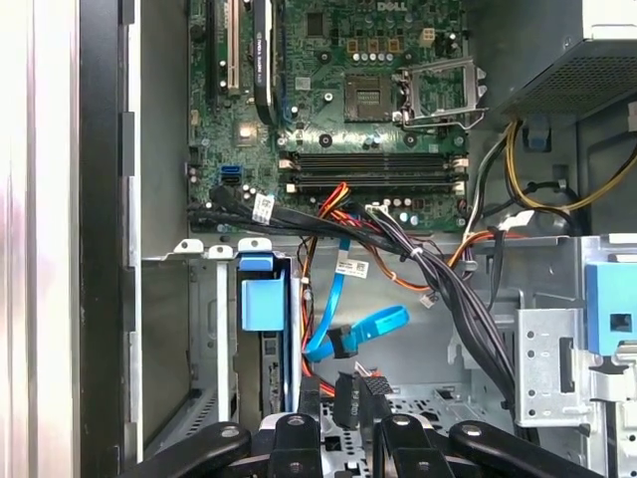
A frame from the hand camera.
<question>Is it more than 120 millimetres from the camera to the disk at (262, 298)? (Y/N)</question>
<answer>Y.</answer>
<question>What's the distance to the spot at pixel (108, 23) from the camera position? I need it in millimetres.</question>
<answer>The camera is 188 millimetres from the spot at pixel (108, 23).</answer>
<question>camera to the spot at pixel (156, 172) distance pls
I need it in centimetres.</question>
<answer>Roughly 25.5 centimetres.</answer>
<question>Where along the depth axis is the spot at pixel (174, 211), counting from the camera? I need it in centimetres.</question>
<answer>29.9 centimetres, roughly.</answer>
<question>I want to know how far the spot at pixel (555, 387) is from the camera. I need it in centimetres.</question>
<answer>20.2 centimetres.</answer>
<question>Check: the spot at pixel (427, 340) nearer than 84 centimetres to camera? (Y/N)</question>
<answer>Y.</answer>
